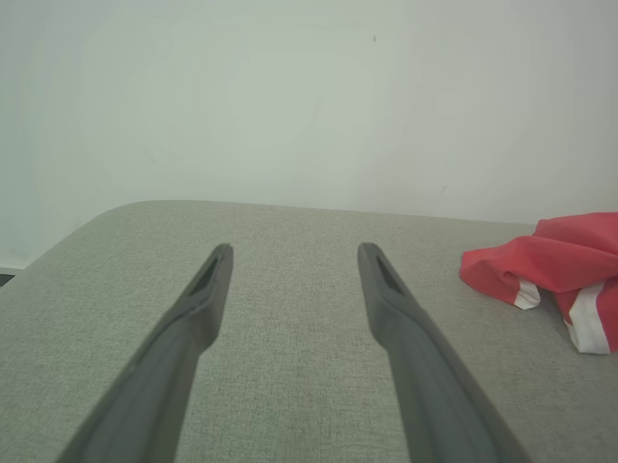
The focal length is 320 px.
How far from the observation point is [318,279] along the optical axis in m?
0.302

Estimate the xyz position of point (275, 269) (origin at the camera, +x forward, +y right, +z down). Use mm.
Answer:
(313, -33, 38)

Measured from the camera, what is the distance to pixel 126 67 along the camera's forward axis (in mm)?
526

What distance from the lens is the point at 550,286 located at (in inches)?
10.51

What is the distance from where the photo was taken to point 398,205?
2.100ft

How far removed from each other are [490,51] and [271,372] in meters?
0.601

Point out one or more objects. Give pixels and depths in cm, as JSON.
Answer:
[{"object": "garment", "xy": [600, 271], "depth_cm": 24.3}]

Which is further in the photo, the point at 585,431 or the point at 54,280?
the point at 54,280

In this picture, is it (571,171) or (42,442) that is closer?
(42,442)

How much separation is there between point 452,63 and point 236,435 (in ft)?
1.991

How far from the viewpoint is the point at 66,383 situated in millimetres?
196

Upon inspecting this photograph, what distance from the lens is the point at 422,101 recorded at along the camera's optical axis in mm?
559

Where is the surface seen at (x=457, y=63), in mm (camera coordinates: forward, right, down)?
(536, 246, -280)

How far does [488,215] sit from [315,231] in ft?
1.448

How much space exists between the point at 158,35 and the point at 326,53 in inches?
11.06

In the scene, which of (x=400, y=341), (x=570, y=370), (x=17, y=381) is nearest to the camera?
(x=400, y=341)

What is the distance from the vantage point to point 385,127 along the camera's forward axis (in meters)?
0.576

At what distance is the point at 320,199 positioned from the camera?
2.074 ft
